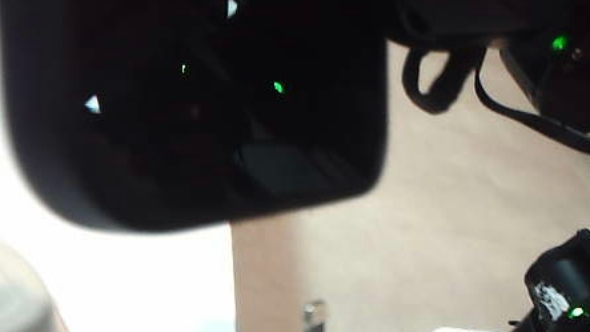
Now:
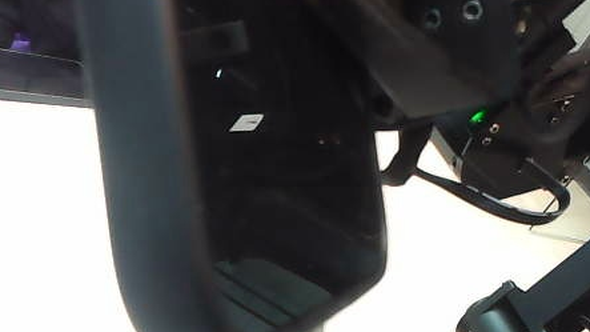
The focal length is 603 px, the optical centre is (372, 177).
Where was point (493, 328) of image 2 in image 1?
[565, 277]
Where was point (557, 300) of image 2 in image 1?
out of view
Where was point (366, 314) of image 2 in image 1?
[432, 262]
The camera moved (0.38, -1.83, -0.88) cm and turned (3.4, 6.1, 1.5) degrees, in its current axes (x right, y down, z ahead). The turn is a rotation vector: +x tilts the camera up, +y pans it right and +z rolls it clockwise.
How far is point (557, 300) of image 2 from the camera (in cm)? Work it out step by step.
Match in image 1: out of view, so can't triangulate
Depth by eye ≈ 44.3 cm
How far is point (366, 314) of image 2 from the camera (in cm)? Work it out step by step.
Match in image 1: (432, 262)
Lens distortion: small
With the camera's turn undone = (432, 262) rotated by (-3.4, -6.1, -1.5) degrees = (371, 298)
Disparity in y = 298 - 314 = -16 px
Pixels from centre = 298 - 177 = 121 px
Depth = (focal length · move down - pixels from centre · move ahead) / disparity = (603 · (-1.83) - 121 · (-0.88)) / (-16) = (-1103.49 - (-106.48)) / (-16) = -997.01 / (-16) = 62.3 cm
